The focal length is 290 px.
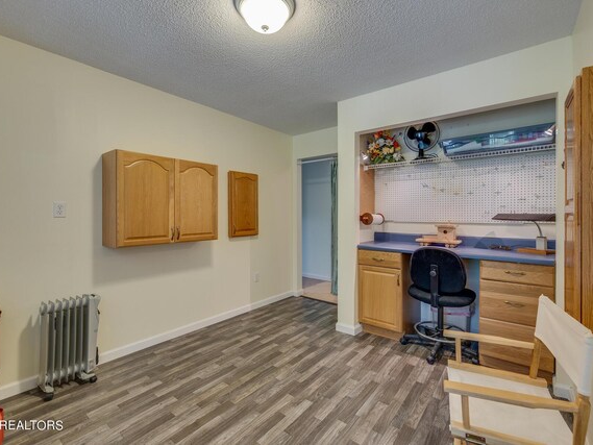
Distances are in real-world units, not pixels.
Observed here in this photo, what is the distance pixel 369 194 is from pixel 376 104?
3.30 ft

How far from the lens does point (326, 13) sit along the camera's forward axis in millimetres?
1810

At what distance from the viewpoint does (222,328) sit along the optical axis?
332cm

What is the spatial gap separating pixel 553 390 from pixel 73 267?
3798 millimetres

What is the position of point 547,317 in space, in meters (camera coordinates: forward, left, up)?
(1.43, -1.26, -0.47)

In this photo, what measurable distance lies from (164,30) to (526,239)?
341cm

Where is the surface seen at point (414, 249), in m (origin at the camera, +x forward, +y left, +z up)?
(2.77, -1.13, -0.26)

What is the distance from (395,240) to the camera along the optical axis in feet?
11.4

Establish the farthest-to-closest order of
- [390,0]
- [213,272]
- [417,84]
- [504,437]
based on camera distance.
[213,272] > [417,84] > [390,0] > [504,437]

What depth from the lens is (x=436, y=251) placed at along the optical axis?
2462mm

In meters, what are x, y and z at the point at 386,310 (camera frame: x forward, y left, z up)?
(2.97, -0.92, -0.90)

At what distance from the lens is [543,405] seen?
102 cm

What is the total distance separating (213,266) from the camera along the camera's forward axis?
137 inches

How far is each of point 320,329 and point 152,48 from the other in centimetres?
303

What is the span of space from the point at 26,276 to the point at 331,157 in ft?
11.5

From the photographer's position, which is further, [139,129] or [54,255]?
[139,129]

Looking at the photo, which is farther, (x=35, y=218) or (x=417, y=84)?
(x=417, y=84)

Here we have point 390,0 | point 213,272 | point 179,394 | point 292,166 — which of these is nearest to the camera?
point 390,0

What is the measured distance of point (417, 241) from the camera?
121 inches

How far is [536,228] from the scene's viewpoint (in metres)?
2.61

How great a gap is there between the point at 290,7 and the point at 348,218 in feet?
6.57

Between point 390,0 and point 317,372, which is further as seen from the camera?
point 317,372

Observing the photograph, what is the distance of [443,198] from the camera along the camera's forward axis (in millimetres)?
3156
